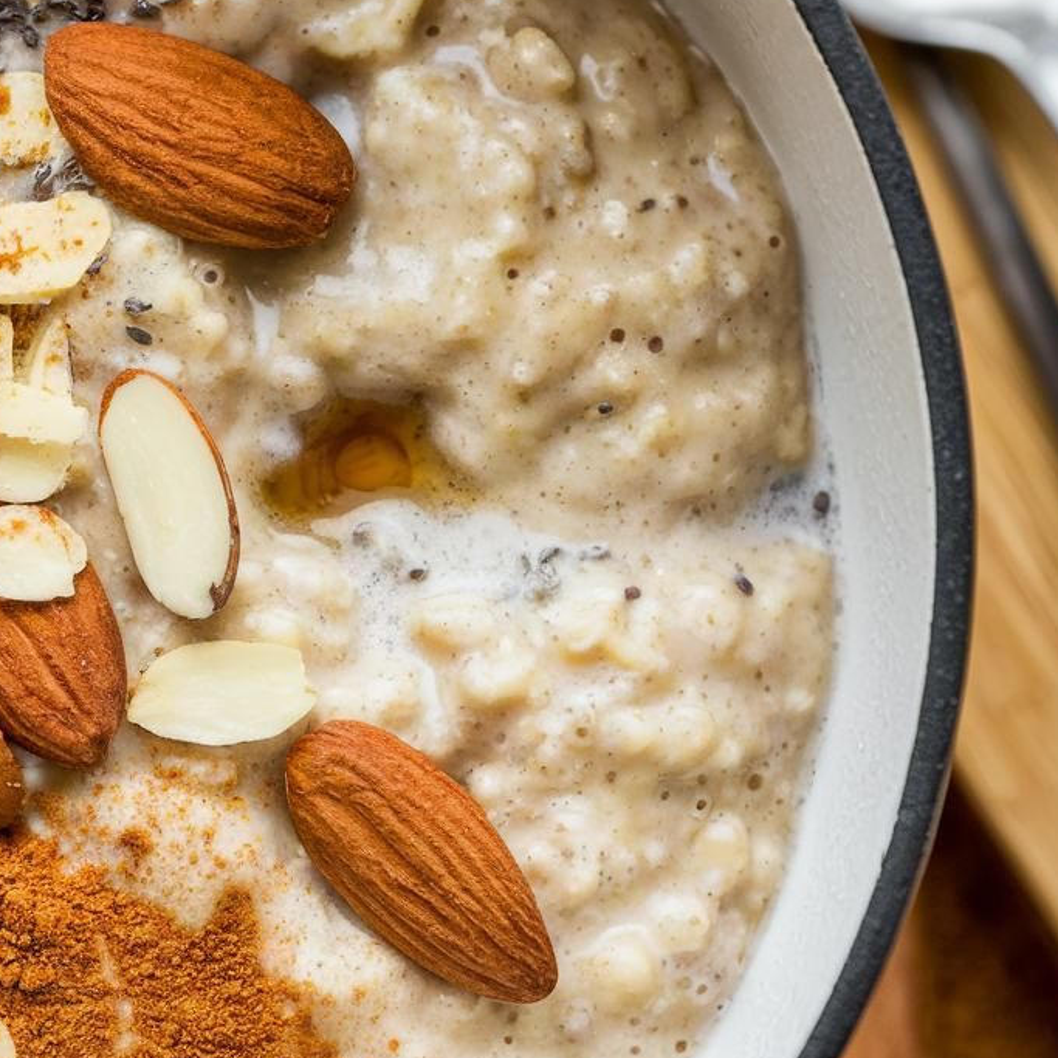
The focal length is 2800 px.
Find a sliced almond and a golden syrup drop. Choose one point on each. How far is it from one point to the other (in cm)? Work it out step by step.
Sliced almond: at (169, 493), depth ≈ 20.1 cm
Golden syrup drop: at (355, 457), depth ≈ 21.8 cm
Difference in the image plane ≈ 1.4 cm
Depth difference = 21.8 - 20.1 = 1.7 cm
Total distance = √(difference in the image plane² + depth difference²) = √(1.4² + 1.7²) = 2.2 cm
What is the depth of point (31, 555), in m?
0.200
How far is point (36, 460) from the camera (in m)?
0.202
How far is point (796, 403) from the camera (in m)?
0.214
